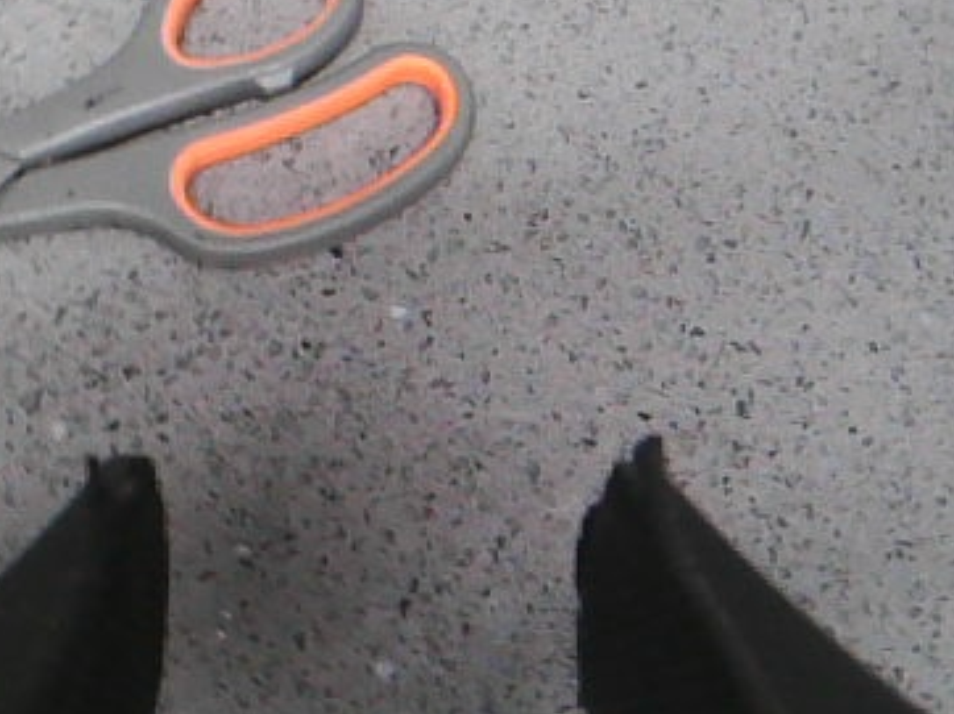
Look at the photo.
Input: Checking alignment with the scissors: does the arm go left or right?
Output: left
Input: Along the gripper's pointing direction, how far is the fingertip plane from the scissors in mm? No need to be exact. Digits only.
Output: 156
